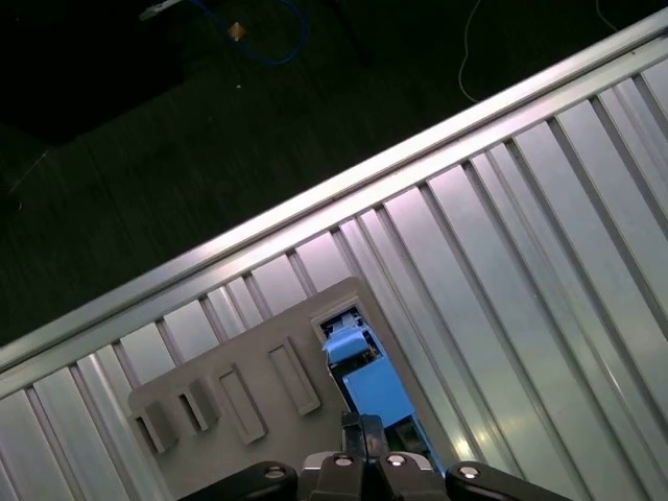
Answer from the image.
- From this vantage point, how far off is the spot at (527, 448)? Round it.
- About 13 inches from the camera.
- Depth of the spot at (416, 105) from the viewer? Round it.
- The depth is 44 inches.
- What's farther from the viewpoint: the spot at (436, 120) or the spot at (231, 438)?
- The spot at (436, 120) sits farther back.
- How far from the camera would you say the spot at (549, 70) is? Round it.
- It's about 13 inches away.
